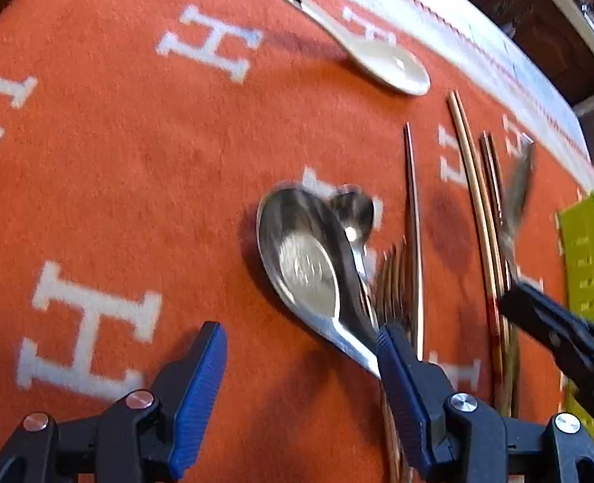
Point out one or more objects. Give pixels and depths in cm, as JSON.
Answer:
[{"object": "orange cloth", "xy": [73, 170], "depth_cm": 11.8}, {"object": "small spoon", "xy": [354, 211], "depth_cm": 16.2}, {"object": "wide steel spoon", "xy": [305, 265], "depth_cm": 14.7}, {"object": "fork", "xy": [394, 277], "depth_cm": 17.1}]

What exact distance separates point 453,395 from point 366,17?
0.254 meters

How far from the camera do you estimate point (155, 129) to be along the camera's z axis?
13.7cm

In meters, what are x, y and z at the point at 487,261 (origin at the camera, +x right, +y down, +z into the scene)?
(0.119, 0.012, 0.207)

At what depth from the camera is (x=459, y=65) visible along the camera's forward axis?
0.275 metres

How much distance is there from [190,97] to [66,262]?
0.288ft

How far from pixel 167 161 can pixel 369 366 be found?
119mm

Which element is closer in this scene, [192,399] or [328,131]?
[192,399]

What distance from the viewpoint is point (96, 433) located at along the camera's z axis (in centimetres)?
6.6

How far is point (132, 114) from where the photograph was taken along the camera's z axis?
0.134 metres

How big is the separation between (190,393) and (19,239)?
84 mm

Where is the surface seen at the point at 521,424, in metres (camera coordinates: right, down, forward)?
(0.055, 0.045, 0.069)

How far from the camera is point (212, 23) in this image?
16.5 cm

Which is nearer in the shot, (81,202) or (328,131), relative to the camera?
(81,202)

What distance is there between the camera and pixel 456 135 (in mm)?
235

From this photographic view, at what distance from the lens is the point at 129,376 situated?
0.110m

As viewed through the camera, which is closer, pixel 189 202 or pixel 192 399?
pixel 192 399

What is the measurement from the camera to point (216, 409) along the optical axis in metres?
0.120
